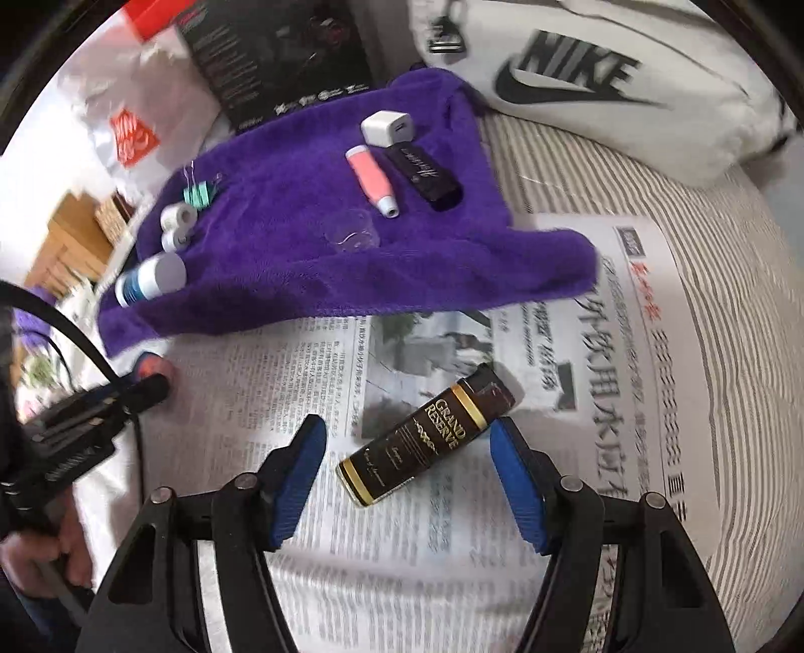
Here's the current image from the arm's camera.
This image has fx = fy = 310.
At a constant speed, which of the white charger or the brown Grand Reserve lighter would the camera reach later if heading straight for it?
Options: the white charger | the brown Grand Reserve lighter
the white charger
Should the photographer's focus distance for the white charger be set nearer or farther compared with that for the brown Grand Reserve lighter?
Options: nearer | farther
farther
